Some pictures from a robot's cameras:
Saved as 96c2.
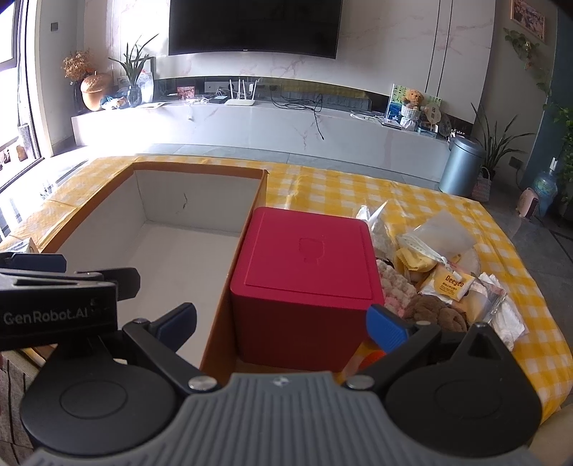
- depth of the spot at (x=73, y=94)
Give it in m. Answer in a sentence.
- In this image, the depth of the spot at (x=73, y=94) is roughly 1.565 m.
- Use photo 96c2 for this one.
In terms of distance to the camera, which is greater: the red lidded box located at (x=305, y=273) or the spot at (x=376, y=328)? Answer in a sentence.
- Comparing how far the red lidded box located at (x=305, y=273) and the spot at (x=376, y=328) are from the camera, the farther is the red lidded box located at (x=305, y=273).
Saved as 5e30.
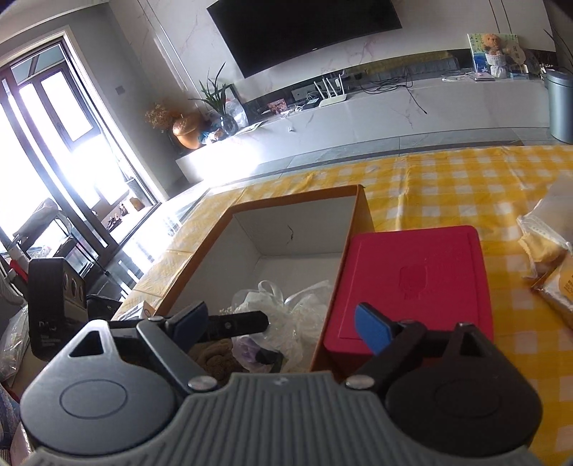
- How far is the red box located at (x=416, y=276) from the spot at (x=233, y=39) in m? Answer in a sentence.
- The spot at (x=233, y=39) lies at a distance from the red box located at (x=416, y=276) of about 1.993 m.
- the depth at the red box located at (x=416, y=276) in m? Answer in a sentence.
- In camera coordinates, the red box located at (x=416, y=276) has a depth of 0.176 m.
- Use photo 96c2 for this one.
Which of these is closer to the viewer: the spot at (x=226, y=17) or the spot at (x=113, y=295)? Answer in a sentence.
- In the depth comparison of the spot at (x=226, y=17) and the spot at (x=113, y=295), the closer one is the spot at (x=113, y=295).
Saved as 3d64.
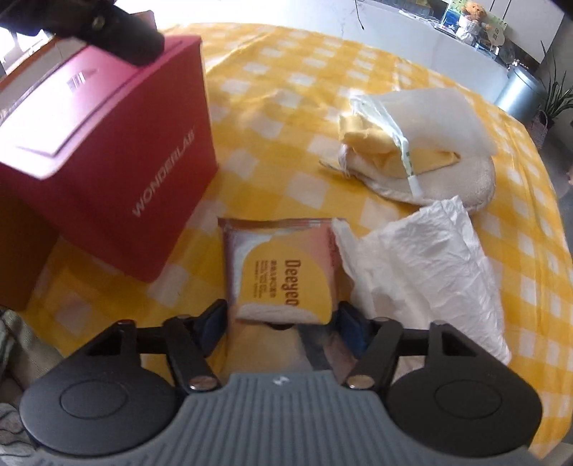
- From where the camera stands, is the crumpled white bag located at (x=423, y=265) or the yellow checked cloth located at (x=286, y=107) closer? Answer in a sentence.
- Of the crumpled white bag located at (x=423, y=265) and the yellow checked cloth located at (x=286, y=107), the lower depth value goes to the crumpled white bag.
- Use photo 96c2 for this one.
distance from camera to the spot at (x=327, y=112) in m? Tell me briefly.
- The depth of the spot at (x=327, y=112) is 1.578 m.
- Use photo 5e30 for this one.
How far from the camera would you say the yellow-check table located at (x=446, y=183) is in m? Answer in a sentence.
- The yellow-check table located at (x=446, y=183) has a depth from the camera of 0.392 m.
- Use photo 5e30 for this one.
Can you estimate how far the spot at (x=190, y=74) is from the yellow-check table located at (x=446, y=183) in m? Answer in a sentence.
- Between the yellow-check table located at (x=446, y=183) and the spot at (x=190, y=74), the distance is 2.284 m.
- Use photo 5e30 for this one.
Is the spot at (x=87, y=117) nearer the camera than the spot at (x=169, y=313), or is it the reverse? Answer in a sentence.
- Measured from the camera, the closer of the spot at (x=87, y=117) and the spot at (x=169, y=313) is the spot at (x=169, y=313).
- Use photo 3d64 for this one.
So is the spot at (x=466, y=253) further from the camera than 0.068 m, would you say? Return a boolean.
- true
